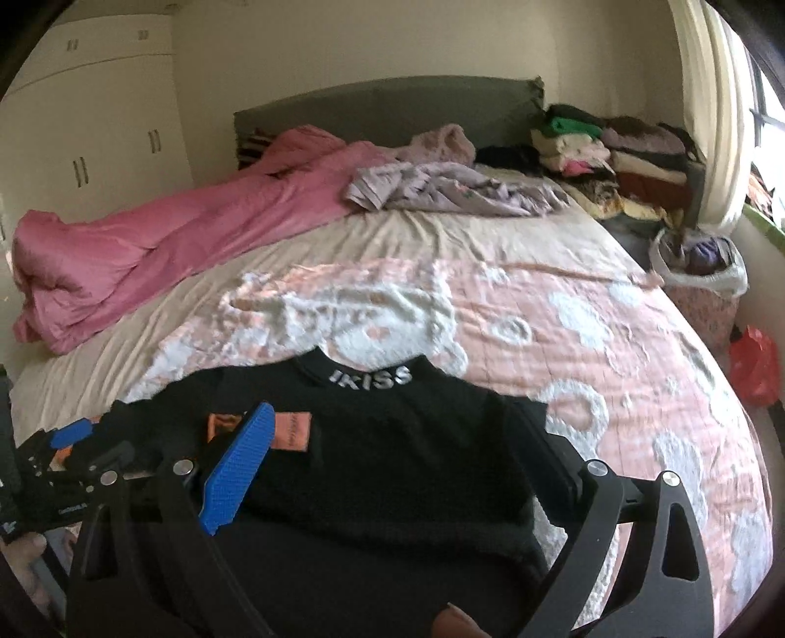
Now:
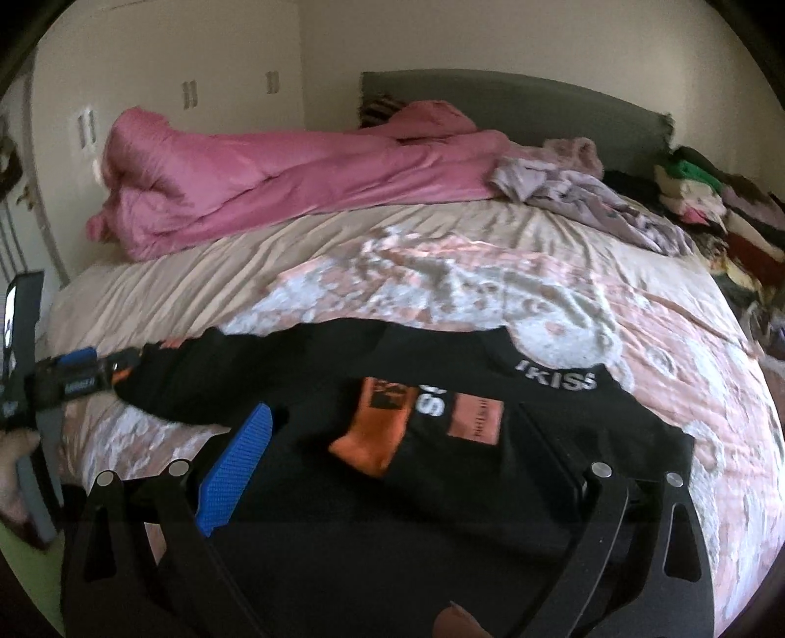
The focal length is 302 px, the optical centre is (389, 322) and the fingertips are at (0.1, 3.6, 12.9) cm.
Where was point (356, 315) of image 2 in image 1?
[209, 365]
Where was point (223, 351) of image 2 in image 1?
[126, 417]
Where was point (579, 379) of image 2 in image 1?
[389, 376]
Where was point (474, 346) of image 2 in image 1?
[290, 369]
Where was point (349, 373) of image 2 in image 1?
[201, 414]
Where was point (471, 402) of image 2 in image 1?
[285, 418]
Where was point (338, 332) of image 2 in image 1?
[193, 383]
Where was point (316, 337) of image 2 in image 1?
[180, 391]
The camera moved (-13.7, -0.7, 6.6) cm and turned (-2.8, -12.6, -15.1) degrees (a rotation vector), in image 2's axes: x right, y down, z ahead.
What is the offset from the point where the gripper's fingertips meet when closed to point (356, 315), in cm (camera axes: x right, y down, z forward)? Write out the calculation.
In image 1: (209, 365)
Lens distortion: too large to triangulate
Depth ≈ 37.7 cm
Right of the camera = (x − centre x) × depth ÷ focal length = (356 − 389) × 37.7 ÷ 302 = -4.1 cm
Down from the camera = (y − centre y) × depth ÷ focal length = (315 − 322) × 37.7 ÷ 302 = -0.9 cm
Offset = (right, down, depth) − fingertips = (-4.1, -0.9, 37.7) − (0.1, 3.6, 12.9) = (-4.2, -4.5, 24.8) cm
Between the fingers? no
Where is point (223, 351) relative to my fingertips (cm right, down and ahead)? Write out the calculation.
In image 1: (126, 417)
Lens distortion: too large to triangulate
Depth ≈ 31.0 cm
Right of the camera ≈ -19.2 cm
Down from the camera ≈ 3.4 cm
Offset = (right, down, depth) − fingertips = (-19.2, 3.4, 31.0) − (0.1, 3.6, 12.9) = (-19.3, -0.2, 18.1) cm
Between the fingers? no
